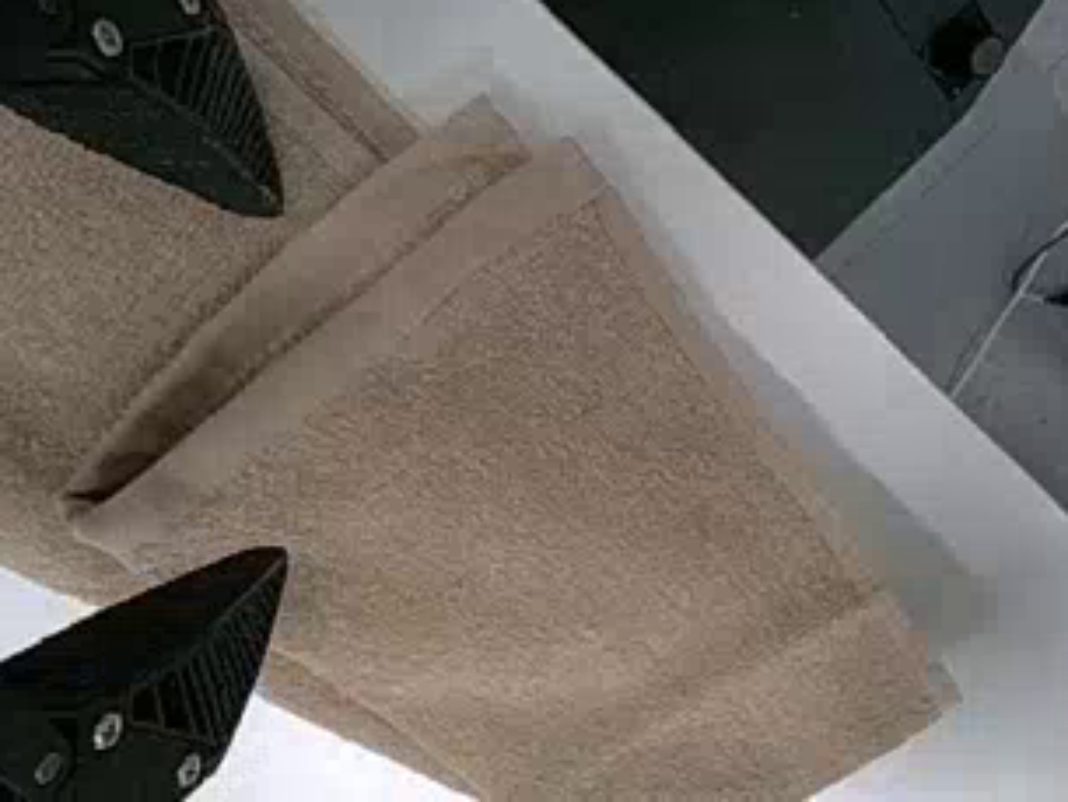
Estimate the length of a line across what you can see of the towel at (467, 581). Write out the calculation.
Actual span ≈ 18.3 cm
Edge pixels: (296, 704), (738, 389)
Span in pixels = sqrt((738 - 296)^2 + (704 - 389)^2) = 543 px
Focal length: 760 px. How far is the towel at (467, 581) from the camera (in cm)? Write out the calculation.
Depth = focal length * actual span / span in pixels = 760 * 18.3 / 543 = 25.6 cm
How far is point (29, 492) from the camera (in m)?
0.210
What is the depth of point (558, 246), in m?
0.204
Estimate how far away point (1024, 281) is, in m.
1.217
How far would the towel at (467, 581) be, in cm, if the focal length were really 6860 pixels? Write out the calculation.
Depth = focal length * actual span / span in pixels = 6860 * 18.3 / 543 = 231.2 cm
